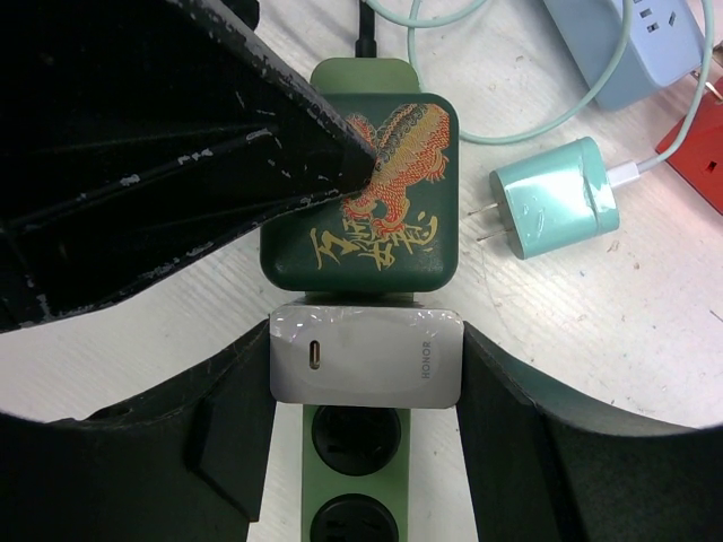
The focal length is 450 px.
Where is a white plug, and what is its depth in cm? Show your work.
Pixel: (342, 356)
Edge pixels: (271, 354), (461, 359)
Apparent span = √((461 - 271)² + (359 - 354)²) = 190 px
Real span ≈ 5.3 cm
Depth = focal length × real span / apparent span = 450 × 5.3 / 190 = 12.6 cm
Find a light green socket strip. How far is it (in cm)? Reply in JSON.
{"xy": [337, 76], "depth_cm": 17.8}
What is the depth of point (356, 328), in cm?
12.3
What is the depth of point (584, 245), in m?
0.215
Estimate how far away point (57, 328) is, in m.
0.216
